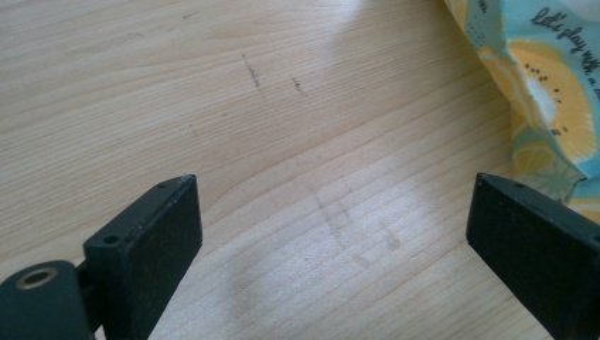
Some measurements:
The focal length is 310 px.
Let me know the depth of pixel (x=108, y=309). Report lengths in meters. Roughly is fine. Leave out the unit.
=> 0.06
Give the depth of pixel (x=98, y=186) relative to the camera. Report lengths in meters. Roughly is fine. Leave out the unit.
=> 0.15
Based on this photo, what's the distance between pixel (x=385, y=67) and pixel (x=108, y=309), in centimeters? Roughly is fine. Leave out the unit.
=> 18
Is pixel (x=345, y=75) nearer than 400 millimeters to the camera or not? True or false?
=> true
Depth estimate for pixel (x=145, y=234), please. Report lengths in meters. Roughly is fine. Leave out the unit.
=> 0.07
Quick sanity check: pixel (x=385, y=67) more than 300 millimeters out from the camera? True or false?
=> false
